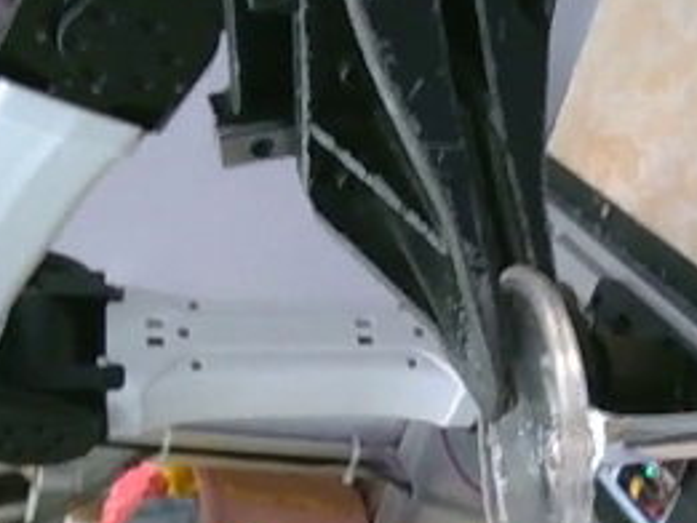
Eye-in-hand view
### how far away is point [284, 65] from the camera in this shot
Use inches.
9.9 in

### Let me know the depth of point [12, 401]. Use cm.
48.1 cm

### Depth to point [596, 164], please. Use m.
0.751 m

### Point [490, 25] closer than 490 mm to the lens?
yes

